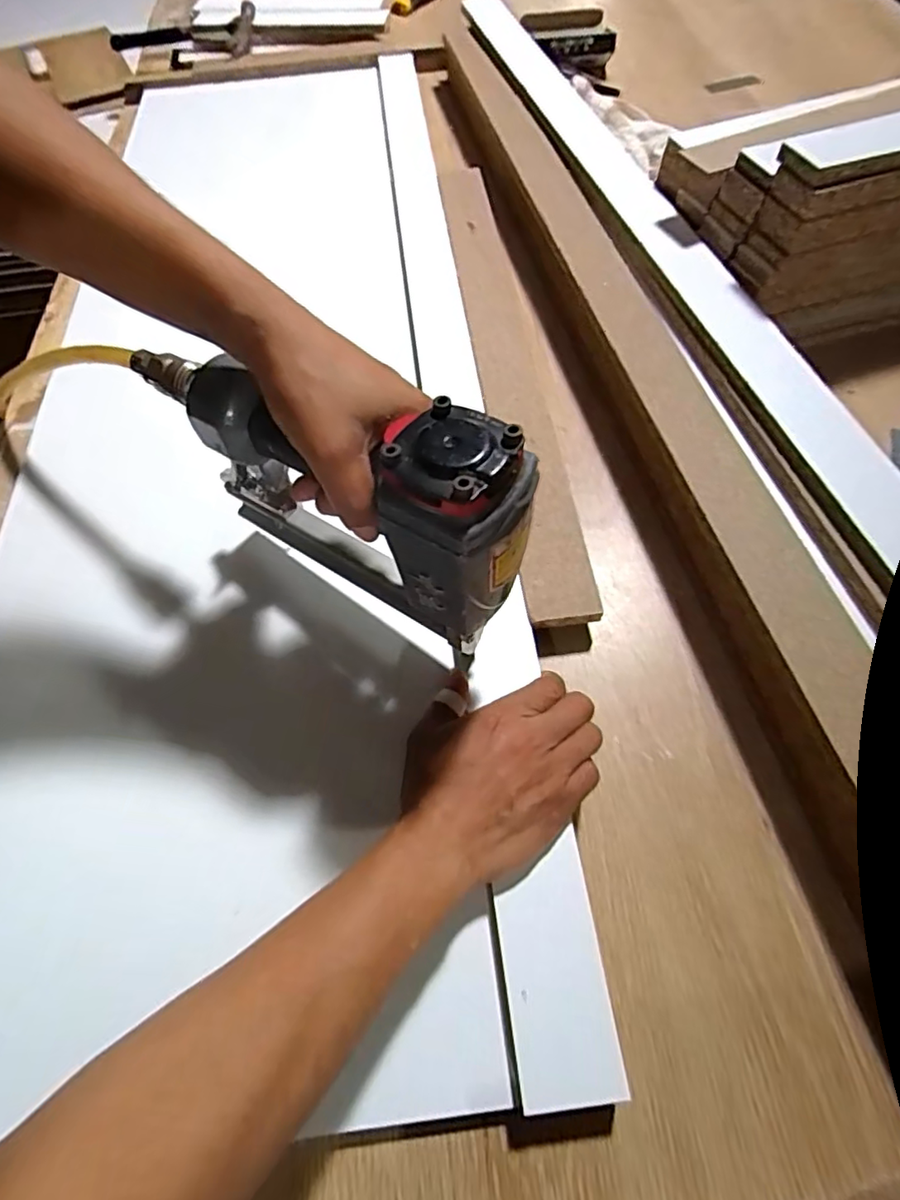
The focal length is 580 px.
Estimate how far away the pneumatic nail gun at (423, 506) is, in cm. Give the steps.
Edge pixels: (134, 352), (500, 608)
Real span ~ 25.5 cm
Apparent span = sqrt((500 - 134)**2 + (608 - 352)**2) = 447 px
Distance = focal length * real span / apparent span = 580 * 25.5 / 447 = 33.1 cm
